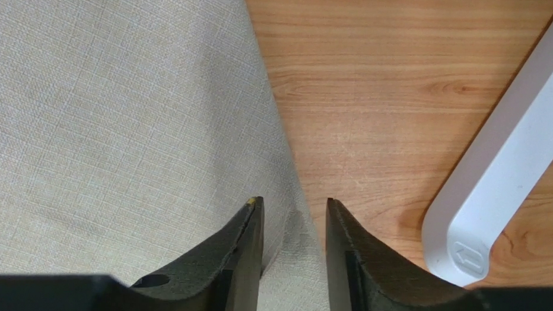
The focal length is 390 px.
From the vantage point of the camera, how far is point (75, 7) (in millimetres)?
153

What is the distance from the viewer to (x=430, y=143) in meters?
0.185

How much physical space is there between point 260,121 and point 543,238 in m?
0.172

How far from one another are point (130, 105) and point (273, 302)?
0.117 metres

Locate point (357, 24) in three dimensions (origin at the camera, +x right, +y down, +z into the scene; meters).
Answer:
(0.036, -0.058, 0.167)

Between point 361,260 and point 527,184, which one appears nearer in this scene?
point 361,260

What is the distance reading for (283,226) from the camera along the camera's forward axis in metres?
0.185

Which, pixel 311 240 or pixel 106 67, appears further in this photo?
pixel 311 240

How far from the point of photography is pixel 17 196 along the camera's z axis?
0.170 m

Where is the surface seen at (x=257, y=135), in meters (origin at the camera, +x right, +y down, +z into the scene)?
(-0.008, -0.009, 0.172)

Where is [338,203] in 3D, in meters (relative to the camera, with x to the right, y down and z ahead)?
(0.022, 0.017, 0.134)

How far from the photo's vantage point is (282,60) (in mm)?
168

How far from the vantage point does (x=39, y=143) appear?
0.165 meters

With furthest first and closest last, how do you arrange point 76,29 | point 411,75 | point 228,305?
point 411,75 → point 76,29 → point 228,305

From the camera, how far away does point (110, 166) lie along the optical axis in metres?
0.170

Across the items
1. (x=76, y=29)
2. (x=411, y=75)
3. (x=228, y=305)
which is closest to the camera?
(x=228, y=305)

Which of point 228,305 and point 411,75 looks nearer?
point 228,305

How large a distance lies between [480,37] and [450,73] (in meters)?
0.021

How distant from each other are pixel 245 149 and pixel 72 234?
0.087 meters

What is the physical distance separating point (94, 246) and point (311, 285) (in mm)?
106

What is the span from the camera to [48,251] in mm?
177

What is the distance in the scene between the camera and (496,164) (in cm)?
16.9

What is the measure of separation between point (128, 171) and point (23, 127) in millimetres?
44
